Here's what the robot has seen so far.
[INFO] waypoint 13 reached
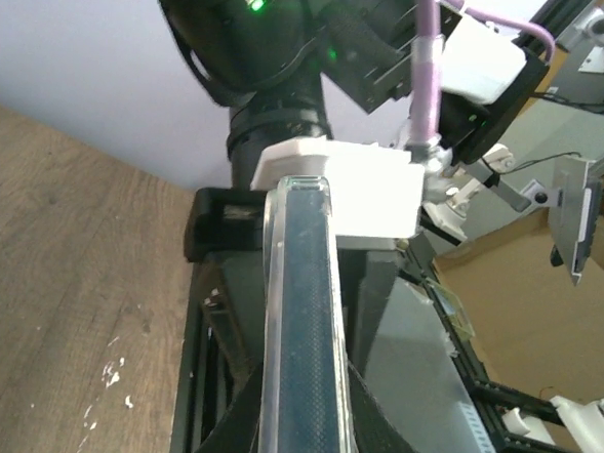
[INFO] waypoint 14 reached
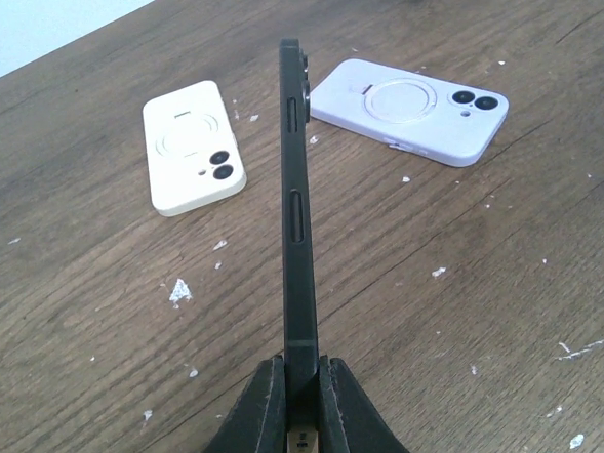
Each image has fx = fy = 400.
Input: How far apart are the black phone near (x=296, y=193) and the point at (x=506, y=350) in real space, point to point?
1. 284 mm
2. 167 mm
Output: 2. 167 mm
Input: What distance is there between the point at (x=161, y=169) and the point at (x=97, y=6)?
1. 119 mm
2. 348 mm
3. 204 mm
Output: 2. 348 mm
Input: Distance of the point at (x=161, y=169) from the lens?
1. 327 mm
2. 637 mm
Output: 1. 327 mm
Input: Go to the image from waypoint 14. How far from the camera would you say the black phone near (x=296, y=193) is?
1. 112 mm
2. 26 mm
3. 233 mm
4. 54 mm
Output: 1. 112 mm
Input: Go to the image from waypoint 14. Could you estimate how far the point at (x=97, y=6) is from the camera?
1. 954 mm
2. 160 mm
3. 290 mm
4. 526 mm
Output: 4. 526 mm
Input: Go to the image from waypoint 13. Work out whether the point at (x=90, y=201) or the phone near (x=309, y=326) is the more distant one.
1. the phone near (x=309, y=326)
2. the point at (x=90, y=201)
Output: 2. the point at (x=90, y=201)
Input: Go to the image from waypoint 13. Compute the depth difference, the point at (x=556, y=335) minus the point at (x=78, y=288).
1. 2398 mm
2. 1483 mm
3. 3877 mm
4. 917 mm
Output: 1. 2398 mm
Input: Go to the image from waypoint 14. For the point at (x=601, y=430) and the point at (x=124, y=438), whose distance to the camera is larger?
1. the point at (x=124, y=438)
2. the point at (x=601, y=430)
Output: 1. the point at (x=124, y=438)
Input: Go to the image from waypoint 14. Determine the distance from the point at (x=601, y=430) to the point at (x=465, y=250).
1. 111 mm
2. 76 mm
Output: 1. 111 mm
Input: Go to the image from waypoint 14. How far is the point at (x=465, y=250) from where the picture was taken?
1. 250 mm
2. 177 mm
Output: 1. 250 mm
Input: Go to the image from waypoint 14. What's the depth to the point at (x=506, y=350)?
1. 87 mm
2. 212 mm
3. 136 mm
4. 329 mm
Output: 2. 212 mm
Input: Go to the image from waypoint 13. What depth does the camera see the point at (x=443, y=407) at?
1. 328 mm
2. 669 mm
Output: 2. 669 mm
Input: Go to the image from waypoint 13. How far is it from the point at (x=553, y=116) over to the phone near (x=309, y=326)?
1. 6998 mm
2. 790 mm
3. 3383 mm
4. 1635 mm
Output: 3. 3383 mm
